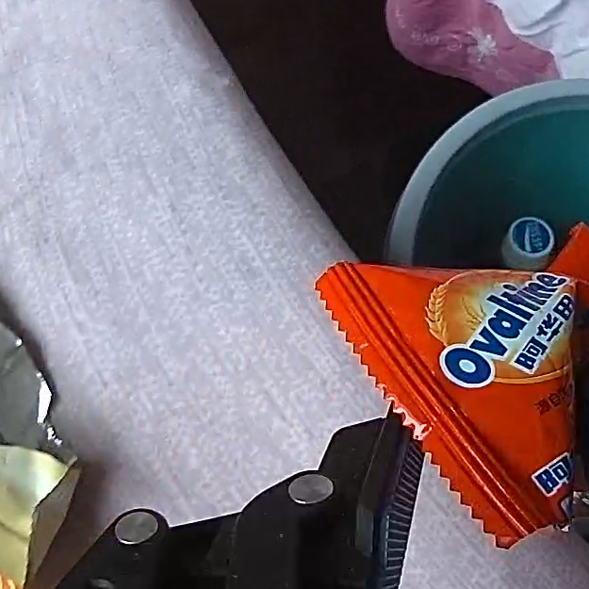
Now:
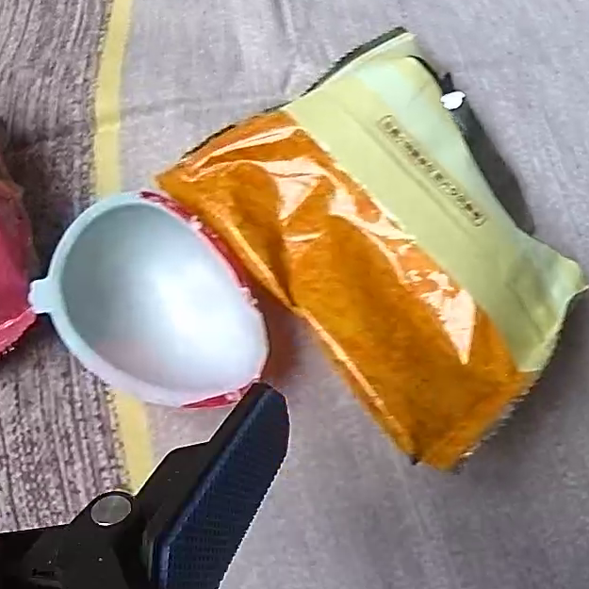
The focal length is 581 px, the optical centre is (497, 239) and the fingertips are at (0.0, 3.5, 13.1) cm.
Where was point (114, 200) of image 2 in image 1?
out of view
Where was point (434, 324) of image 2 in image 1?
out of view
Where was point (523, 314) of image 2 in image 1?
[3, 531]
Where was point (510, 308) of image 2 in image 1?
out of view
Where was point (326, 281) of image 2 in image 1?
out of view
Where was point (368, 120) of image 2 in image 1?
out of view
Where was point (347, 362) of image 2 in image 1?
out of view
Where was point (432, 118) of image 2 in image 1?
out of view
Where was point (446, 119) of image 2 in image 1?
out of view
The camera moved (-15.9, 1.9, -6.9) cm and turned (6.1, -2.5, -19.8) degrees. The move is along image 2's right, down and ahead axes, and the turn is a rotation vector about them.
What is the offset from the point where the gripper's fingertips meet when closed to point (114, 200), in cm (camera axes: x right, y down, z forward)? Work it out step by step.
In image 1: out of view, so can't triangulate
Estimated depth ≈ 14.2 cm
Right of the camera ≈ -11.1 cm
Down from the camera ≈ -1.2 cm
From the fingertips = (right, down, depth) - fingertips = (-11.1, -1.2, 14.2) - (0.0, 3.5, 13.1) = (-11.1, -4.7, 1.1) cm
Is that point where the fingertips would close? no
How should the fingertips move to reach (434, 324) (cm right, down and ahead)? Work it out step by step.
In image 1: out of view, so can't triangulate
Estimated depth ≈ 15.9 cm
Right of the camera = (x - centre x) * depth / focal length = (434 - 497) * 15.9 / 581 = -1.7 cm
Down from the camera = (y - centre y) * depth / focal length = (324 - 239) * 15.9 / 581 = 2.3 cm
From the fingertips = (right, down, depth) - fingertips = (-1.7, 2.3, 15.9) - (0.0, 3.5, 13.1) = (-1.7, -1.2, 2.8) cm
Is that point where the fingertips would close? no
